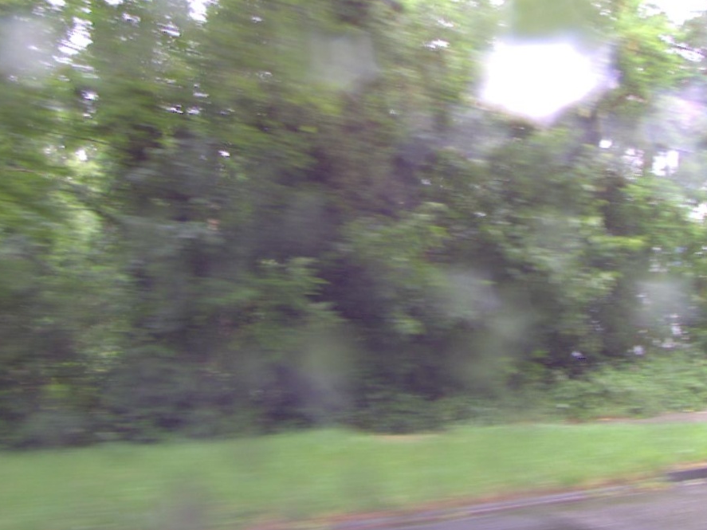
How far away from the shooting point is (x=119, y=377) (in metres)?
13.0

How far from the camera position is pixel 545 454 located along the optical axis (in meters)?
7.85

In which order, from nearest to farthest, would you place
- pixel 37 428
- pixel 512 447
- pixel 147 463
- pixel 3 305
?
pixel 147 463, pixel 512 447, pixel 37 428, pixel 3 305

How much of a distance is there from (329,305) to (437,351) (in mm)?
2853

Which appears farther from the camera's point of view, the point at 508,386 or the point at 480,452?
the point at 508,386

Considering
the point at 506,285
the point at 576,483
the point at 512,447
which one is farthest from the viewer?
the point at 506,285

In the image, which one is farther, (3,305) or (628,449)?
(3,305)

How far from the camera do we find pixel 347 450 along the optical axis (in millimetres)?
7759

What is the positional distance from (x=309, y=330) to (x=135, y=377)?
3124mm

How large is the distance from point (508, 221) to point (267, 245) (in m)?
4.70

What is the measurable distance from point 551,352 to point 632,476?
46.3 feet

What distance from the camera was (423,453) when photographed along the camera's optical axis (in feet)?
25.0

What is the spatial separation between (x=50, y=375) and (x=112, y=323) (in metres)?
1.59

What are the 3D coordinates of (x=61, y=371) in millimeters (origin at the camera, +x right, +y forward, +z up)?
(-4899, 12846, -1699)

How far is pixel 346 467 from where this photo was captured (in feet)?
22.2

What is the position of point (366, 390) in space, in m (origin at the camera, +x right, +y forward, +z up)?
(0.23, 14.19, -2.20)

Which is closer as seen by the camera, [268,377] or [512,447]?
[512,447]

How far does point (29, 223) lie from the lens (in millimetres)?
14015

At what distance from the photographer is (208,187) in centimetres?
1372

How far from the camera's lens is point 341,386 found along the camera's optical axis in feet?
45.9

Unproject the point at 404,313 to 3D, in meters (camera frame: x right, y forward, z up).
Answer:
(0.93, 14.66, -0.88)

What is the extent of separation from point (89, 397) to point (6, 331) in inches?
116

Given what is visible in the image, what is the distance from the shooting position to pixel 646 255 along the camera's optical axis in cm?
2672
